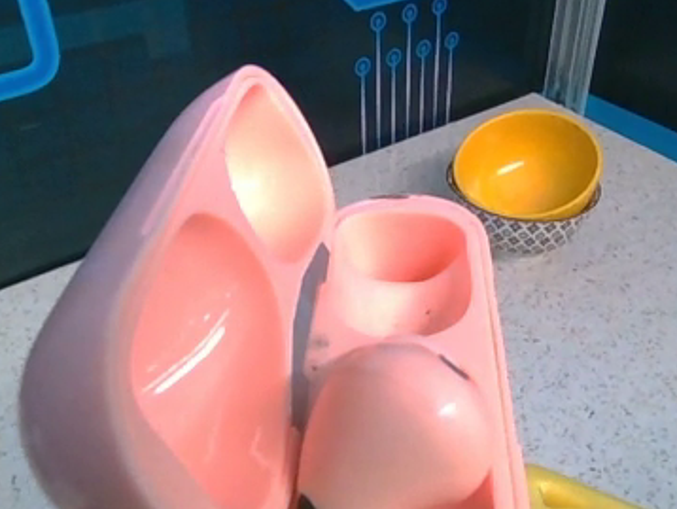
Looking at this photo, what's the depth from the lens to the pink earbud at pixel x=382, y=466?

roughly 2.2 inches

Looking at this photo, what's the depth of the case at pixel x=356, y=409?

roughly 2.2 inches

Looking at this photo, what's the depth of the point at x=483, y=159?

roughly 23.0 inches

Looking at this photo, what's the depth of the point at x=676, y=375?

roughly 18.8 inches

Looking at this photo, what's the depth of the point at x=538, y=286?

roughly 21.9 inches

